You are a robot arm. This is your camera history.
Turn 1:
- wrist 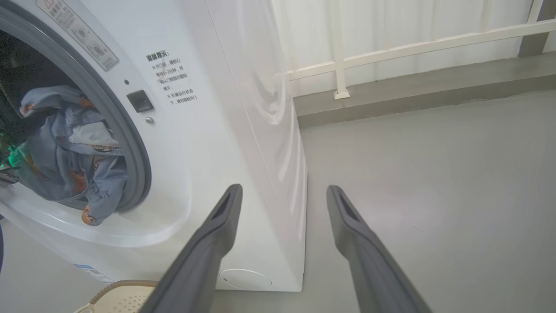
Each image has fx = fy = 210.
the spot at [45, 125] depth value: 272 millimetres
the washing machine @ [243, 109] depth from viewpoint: 241 millimetres
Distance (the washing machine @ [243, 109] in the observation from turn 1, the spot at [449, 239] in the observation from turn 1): 511 millimetres
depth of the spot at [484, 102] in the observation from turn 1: 752 millimetres
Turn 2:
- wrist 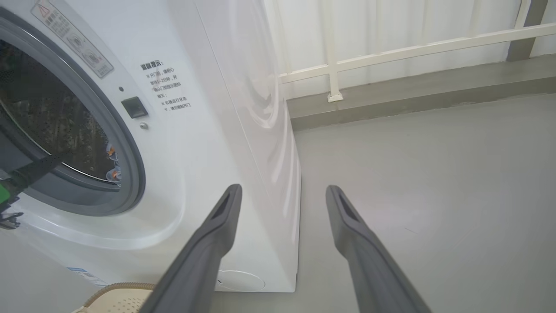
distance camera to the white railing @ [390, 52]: 857 millimetres
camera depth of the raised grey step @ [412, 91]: 863 millimetres
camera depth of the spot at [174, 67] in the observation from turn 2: 179 millimetres
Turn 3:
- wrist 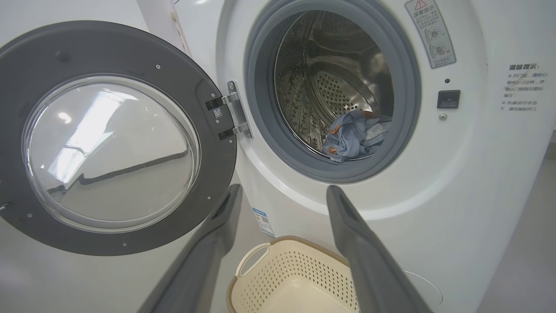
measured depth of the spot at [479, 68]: 208 millimetres
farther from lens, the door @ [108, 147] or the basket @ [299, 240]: the basket
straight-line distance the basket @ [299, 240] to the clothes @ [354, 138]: 270 millimetres
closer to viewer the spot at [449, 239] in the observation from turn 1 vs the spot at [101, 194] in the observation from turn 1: the spot at [101, 194] in the observation from turn 1
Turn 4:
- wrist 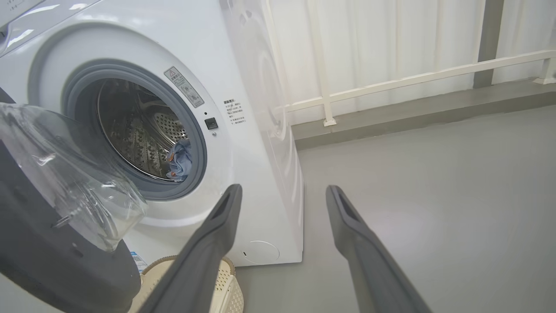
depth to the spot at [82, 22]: 334 millimetres
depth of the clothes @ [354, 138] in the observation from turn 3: 452 millimetres
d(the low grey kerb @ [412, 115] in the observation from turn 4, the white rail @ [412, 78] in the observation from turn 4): 194 millimetres
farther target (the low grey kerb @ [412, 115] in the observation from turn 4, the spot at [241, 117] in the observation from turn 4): the low grey kerb @ [412, 115] in the observation from turn 4
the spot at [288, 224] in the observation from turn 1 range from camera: 375 millimetres
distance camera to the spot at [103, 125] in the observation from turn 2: 242 millimetres
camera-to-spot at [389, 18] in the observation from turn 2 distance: 810 millimetres
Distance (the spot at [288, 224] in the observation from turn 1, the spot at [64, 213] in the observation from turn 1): 426 millimetres
